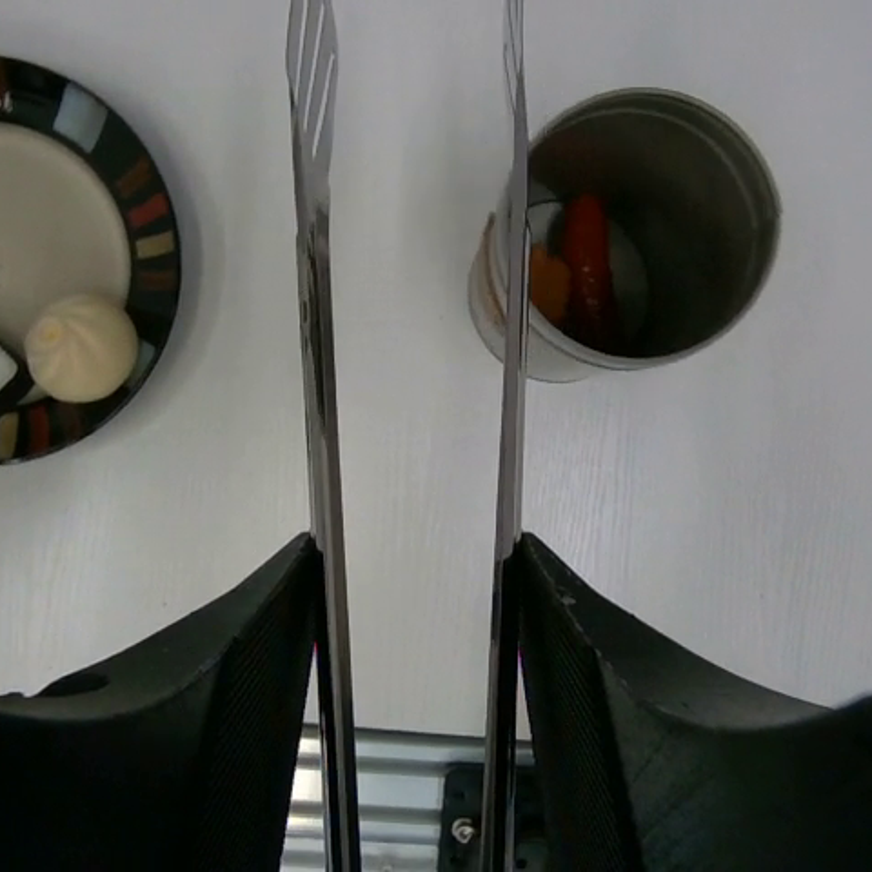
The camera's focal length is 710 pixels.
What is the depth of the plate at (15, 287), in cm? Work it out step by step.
True size ≈ 21.6 cm
Edge pixels: (15, 60), (15, 460)
Size in the image = 460 − 60 = 400 px
Distance from the camera = focal length × true size / size in the image = 710 × 21.6 / 400 = 38.3 cm
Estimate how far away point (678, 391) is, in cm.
42.5
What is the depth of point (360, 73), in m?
0.409
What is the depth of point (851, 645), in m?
0.436
